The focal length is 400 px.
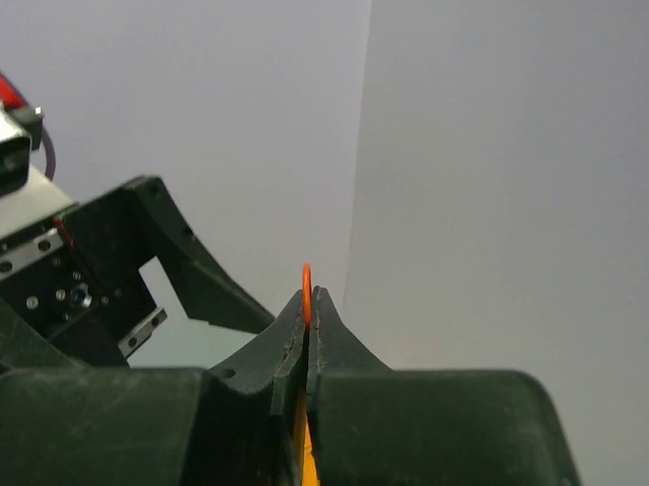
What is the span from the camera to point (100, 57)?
48.9cm

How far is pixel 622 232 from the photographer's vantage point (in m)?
0.405

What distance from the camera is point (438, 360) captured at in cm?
67.1

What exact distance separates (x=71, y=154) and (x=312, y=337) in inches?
21.60

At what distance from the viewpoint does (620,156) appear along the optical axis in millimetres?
395

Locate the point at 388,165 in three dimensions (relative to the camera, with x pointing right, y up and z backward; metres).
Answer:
(0.108, 0.138, -0.691)

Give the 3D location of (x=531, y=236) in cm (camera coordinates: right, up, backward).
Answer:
(25.3, 1.1, -49.0)

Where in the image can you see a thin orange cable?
(306, 277)

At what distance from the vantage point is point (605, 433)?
17.79 inches

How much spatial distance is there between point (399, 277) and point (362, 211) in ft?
0.493

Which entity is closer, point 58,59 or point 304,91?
point 58,59

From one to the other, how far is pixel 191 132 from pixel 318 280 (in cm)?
38.8

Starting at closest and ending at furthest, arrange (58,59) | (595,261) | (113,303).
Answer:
(113,303) < (595,261) < (58,59)

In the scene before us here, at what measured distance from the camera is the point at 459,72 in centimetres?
53.3

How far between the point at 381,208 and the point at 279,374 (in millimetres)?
671

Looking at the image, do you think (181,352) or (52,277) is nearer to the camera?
(52,277)

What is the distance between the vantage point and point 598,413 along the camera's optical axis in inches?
17.91

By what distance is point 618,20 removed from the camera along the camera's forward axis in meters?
0.369
